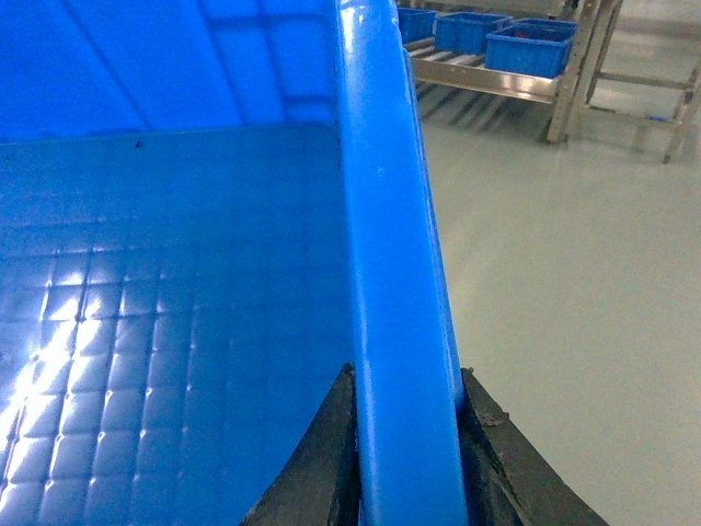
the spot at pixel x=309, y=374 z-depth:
225 mm
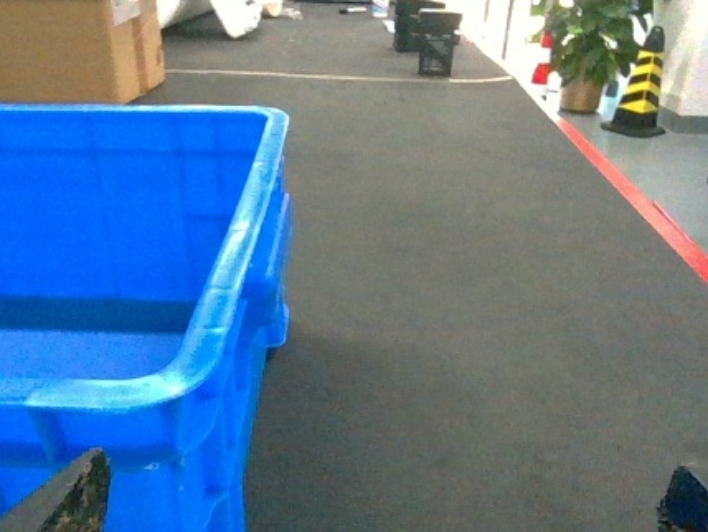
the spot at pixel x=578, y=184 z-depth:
913 mm
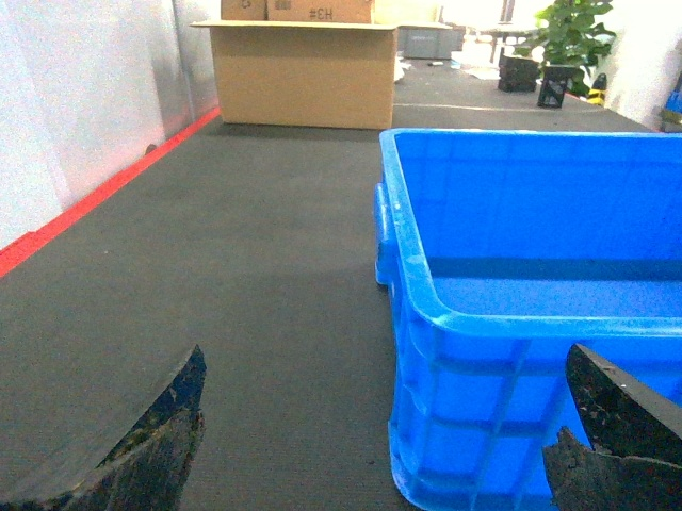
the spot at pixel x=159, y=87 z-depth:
1025 mm
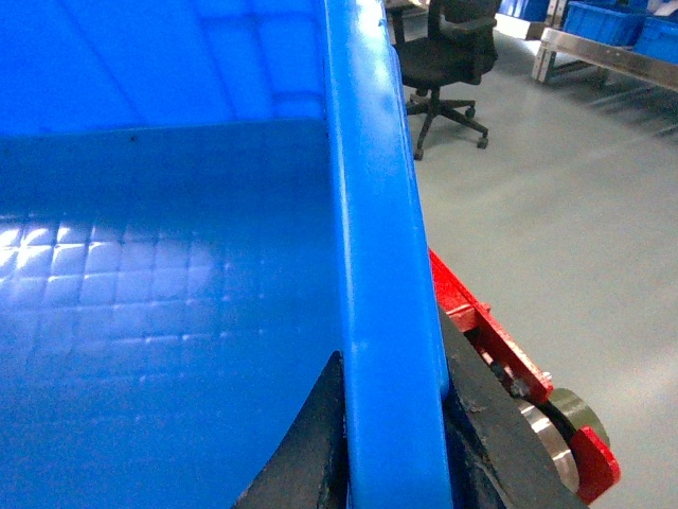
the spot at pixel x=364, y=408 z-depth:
67 mm
